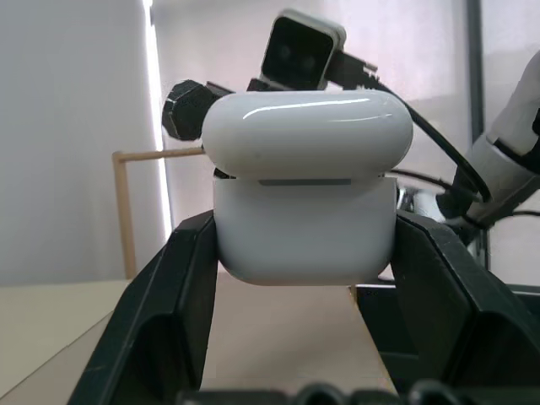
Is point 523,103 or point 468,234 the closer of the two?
point 523,103

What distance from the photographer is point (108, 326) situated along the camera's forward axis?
6.2 cm

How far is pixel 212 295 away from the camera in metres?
0.087

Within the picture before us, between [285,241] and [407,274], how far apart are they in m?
0.032

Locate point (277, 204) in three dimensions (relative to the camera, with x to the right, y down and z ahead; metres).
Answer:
(0.002, 0.000, 0.088)

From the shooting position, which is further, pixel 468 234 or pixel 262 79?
pixel 468 234

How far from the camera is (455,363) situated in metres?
0.065

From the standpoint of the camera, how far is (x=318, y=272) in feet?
0.288

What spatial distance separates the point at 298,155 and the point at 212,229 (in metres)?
0.032

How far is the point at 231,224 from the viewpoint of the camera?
0.290 ft

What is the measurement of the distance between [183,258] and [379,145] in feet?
0.164

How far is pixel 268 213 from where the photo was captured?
0.088 metres

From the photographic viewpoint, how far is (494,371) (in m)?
0.063

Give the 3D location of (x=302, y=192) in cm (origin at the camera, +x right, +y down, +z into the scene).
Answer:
(0.8, -0.3, 8.7)

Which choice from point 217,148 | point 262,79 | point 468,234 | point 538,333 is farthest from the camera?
point 468,234

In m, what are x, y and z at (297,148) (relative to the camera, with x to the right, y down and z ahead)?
(0.006, -0.013, 0.075)

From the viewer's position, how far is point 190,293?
0.214 ft

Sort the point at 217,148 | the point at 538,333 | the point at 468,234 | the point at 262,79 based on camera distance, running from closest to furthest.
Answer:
the point at 538,333 < the point at 217,148 < the point at 262,79 < the point at 468,234

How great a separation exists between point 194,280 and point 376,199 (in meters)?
0.050

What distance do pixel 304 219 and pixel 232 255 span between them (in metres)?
0.021

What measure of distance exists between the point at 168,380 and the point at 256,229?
4.0cm

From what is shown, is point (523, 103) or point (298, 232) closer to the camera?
point (298, 232)

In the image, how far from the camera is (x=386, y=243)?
0.087 meters
